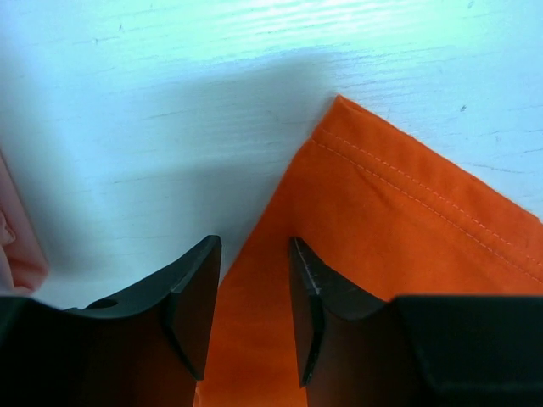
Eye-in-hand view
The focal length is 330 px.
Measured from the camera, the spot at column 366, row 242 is fifteen centimetres away.
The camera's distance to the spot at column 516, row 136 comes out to thirteen centimetres.
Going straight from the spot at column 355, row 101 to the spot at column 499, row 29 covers five centimetres.
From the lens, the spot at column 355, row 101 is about twelve centimetres away.
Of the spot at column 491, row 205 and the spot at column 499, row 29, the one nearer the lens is the spot at column 499, row 29.
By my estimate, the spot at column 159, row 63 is twelve centimetres from the camera.
